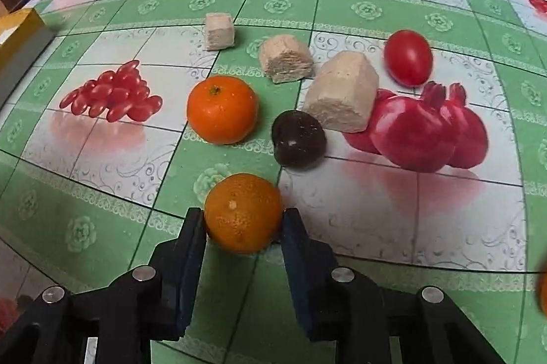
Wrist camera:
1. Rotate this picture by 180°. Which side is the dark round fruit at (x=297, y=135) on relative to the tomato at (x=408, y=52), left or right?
Right.
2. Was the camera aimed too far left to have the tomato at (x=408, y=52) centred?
Yes.
